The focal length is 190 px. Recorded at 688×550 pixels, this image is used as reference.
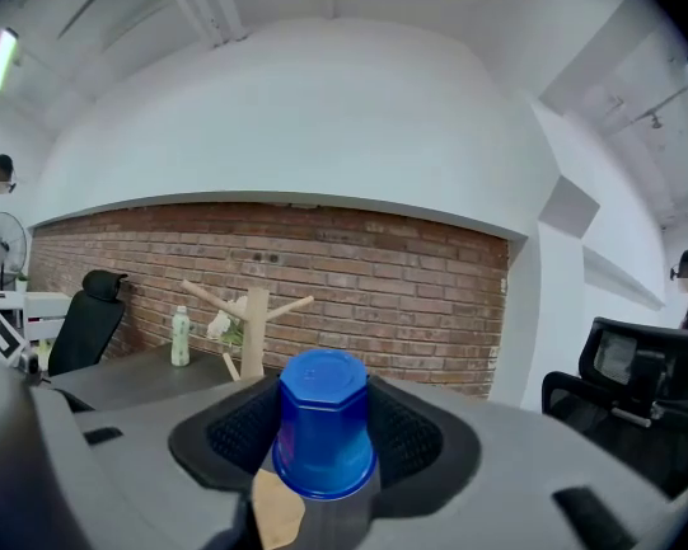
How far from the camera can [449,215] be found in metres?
0.669

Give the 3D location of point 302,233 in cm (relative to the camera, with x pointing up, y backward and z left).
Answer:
(17.3, -75.9, 16.9)

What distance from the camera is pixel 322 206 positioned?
77.2 centimetres

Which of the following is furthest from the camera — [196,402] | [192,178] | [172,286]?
[172,286]

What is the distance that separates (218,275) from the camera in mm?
725

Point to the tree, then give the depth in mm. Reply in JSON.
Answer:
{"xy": [251, 325], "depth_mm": 166}

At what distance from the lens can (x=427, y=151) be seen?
66.7 cm

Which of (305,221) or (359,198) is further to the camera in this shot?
(305,221)

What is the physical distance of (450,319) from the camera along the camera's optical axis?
75.7 centimetres

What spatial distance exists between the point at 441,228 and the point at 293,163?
659 mm

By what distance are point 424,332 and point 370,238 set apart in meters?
0.440

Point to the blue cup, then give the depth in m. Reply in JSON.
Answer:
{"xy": [324, 419], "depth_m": 0.085}

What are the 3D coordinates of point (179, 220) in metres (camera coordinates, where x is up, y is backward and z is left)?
(0.284, -0.736, 0.805)

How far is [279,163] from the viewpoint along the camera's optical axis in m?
0.636

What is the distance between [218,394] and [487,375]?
1.084m

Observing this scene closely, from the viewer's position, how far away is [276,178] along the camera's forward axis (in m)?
0.631

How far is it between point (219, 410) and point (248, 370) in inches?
4.91

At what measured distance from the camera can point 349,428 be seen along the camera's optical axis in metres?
0.090

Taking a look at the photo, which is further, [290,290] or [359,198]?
[290,290]
